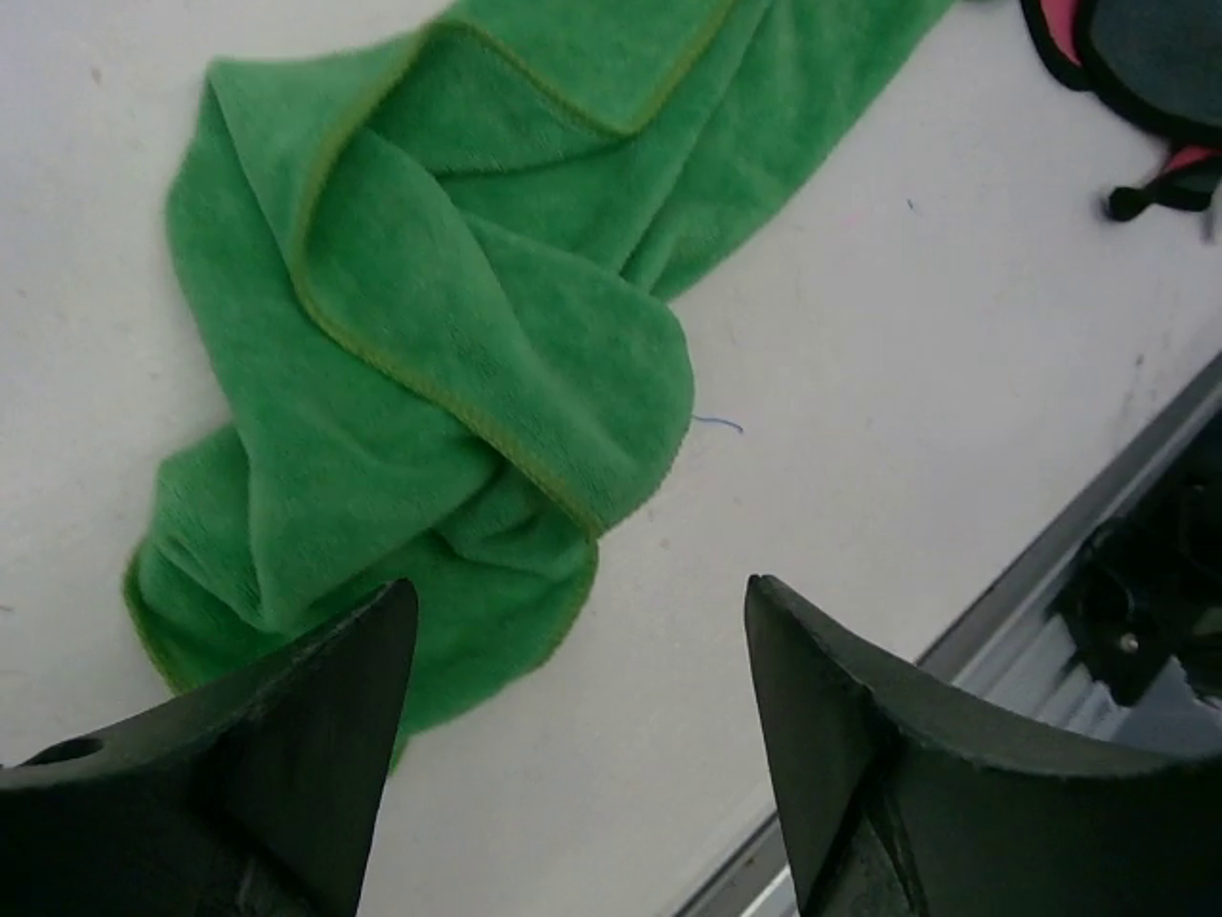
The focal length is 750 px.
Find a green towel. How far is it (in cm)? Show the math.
Location: (440, 228)
Opposite edges: (198, 125), (687, 420)
Size in pixels = sqrt((687 - 198)^2 + (420 - 125)^2) = 571 px
Actual size ≈ 15.1 cm
Distance = focal length * actual size / size in pixels = 750 * 15.1 / 571 = 19.8 cm
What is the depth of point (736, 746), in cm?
27.3
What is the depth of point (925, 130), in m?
0.32
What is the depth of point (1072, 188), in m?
0.36
